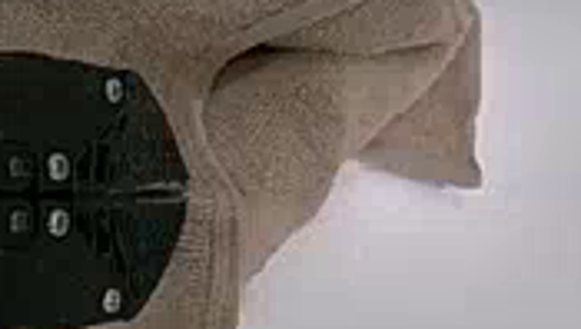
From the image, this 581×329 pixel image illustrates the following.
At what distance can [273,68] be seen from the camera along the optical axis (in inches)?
11.24

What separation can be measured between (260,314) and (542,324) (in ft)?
0.696

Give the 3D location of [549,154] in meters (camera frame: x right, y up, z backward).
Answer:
(0.165, 0.007, -0.439)

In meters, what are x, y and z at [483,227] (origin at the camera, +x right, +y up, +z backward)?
(0.109, -0.036, -0.396)

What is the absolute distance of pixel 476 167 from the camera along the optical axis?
1.210 ft

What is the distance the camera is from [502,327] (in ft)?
1.330

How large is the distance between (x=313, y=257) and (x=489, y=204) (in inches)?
5.06

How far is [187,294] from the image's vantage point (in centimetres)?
26.3

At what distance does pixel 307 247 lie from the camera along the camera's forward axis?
0.321 m

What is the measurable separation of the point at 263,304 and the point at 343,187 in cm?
6.7

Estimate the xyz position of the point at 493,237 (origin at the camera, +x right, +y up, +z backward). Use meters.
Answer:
(0.117, -0.042, -0.402)

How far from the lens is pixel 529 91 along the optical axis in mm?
428

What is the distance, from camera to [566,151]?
1.477ft

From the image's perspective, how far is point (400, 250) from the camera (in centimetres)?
35.5

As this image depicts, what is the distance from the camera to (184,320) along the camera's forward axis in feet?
0.864
